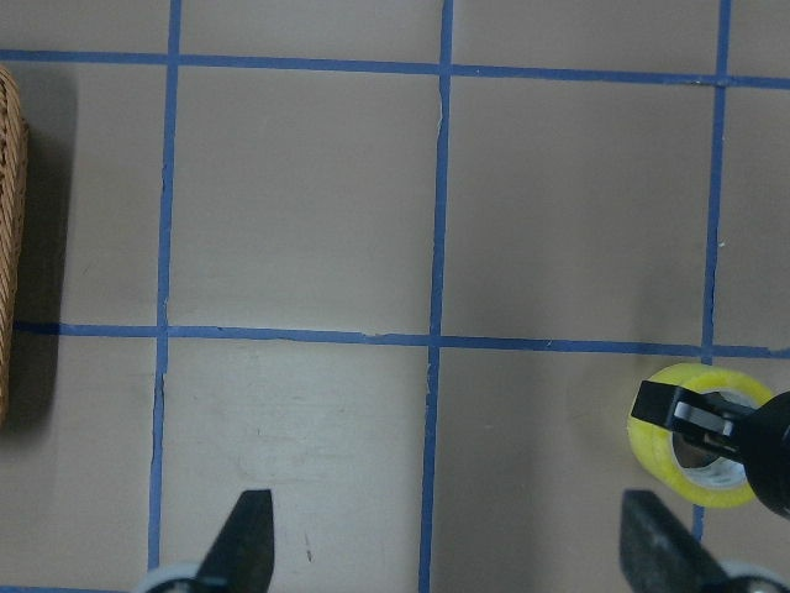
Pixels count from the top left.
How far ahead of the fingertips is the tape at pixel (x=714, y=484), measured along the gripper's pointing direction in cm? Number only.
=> 28.1
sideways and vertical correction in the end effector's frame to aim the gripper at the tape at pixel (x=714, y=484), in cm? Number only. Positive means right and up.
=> [23.8, -12.1]
